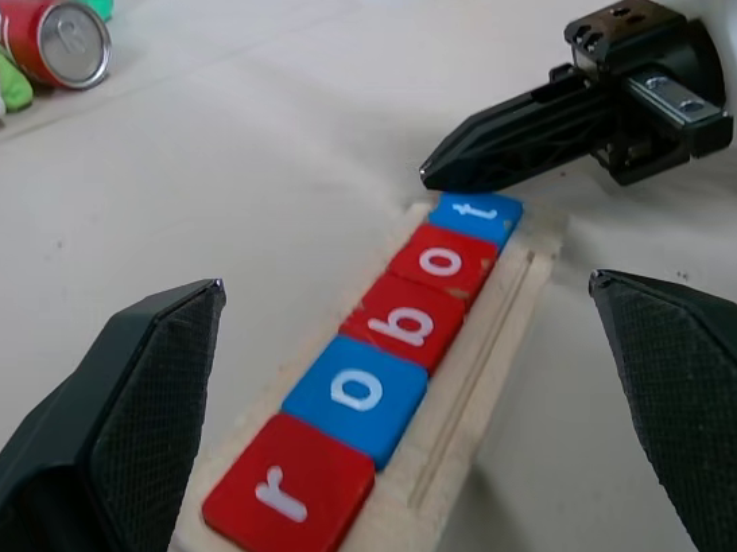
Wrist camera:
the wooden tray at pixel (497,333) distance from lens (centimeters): 16.8
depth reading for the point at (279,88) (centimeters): 32.2
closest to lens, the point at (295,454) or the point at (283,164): point at (295,454)
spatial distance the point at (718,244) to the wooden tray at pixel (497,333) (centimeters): 10.0
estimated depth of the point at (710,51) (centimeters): 18.2
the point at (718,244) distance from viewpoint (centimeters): 19.7
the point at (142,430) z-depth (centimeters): 6.7
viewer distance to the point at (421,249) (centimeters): 18.9
